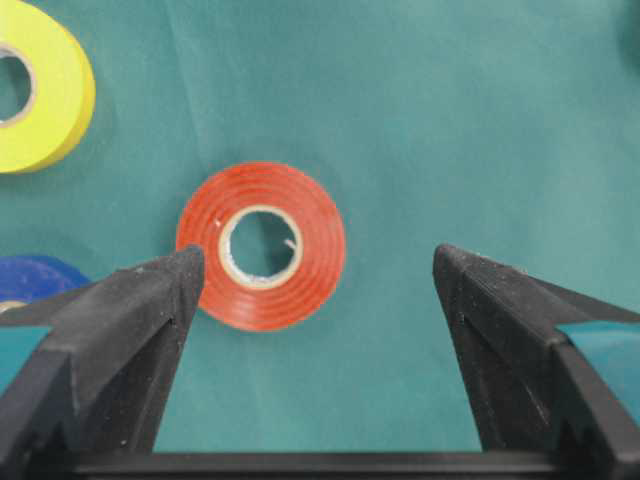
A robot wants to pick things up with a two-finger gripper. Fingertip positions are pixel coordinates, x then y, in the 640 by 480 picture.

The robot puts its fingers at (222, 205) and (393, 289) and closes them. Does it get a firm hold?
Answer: No

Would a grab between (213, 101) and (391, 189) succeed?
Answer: No

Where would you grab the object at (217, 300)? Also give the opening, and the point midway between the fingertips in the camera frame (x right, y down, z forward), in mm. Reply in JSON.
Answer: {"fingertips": [[171, 203], [354, 278]], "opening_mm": 90, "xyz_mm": [-22, 3, 291]}

